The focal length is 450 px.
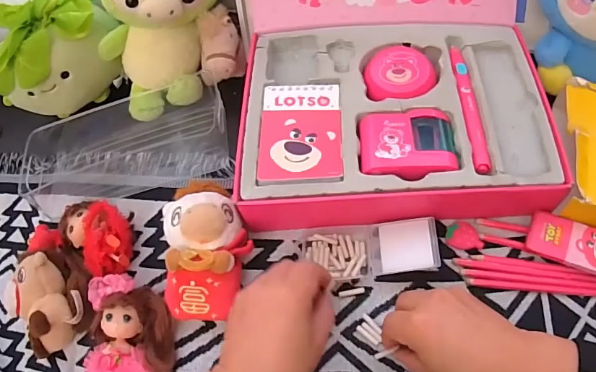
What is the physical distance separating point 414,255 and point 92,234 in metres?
0.328

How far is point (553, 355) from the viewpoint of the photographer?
26.0cm

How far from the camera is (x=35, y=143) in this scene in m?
0.572

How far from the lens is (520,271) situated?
392mm

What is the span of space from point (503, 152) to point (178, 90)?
1.251 feet

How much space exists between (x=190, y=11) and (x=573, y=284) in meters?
0.511

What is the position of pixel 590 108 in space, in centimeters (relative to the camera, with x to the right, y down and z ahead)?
(31.4, -9.8, 40.8)

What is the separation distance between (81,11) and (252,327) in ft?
1.351

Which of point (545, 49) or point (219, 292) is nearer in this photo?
point (219, 292)

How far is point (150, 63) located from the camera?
0.525m

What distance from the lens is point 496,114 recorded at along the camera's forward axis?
0.432m

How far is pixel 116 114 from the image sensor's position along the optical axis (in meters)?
0.567

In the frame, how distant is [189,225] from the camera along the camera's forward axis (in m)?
0.393

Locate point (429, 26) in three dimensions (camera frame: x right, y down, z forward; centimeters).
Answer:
(14.7, -19.2, 48.5)

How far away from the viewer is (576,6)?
0.385 metres

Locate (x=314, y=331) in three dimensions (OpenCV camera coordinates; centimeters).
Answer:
(1.1, 11.3, 33.6)

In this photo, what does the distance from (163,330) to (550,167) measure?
40.6cm

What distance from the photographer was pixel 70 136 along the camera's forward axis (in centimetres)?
56.9

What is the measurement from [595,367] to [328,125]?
32.8 centimetres
